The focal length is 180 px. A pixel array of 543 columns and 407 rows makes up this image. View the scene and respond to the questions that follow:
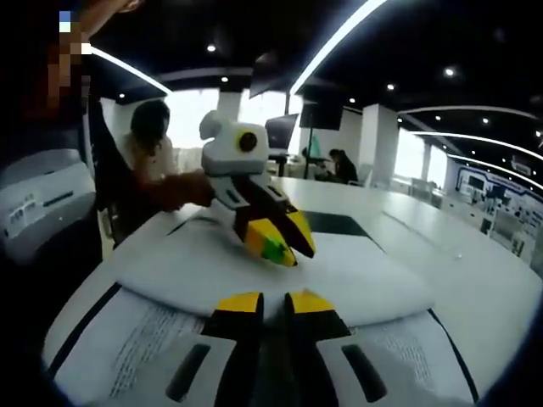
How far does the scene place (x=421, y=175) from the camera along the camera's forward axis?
13.575 ft

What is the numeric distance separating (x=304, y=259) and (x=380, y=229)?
0.225 meters

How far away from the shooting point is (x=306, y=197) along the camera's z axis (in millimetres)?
518

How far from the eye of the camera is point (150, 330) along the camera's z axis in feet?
0.274

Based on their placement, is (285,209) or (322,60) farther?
(322,60)

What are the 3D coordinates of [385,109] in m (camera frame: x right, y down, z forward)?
(2.846, -2.548, 3.425)

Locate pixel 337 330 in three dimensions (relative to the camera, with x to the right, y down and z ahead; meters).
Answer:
(0.030, 0.058, 0.069)

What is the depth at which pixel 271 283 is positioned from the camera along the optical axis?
162 mm

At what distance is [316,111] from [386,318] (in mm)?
2209

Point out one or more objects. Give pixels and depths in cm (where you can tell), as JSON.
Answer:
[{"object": "page", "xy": [339, 271], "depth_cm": 18.6}, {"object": "bound document", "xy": [280, 280], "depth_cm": 16.8}, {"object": "white table", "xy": [475, 280]}]

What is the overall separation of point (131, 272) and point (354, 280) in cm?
23.8

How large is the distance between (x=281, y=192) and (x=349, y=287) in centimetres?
12.9

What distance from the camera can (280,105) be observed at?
4.050 metres

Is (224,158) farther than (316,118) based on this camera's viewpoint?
No

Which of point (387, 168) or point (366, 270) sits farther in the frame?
point (387, 168)

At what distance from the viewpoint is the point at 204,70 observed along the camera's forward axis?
2.986 meters

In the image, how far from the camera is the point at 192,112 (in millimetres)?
3911

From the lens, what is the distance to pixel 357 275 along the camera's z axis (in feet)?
0.594
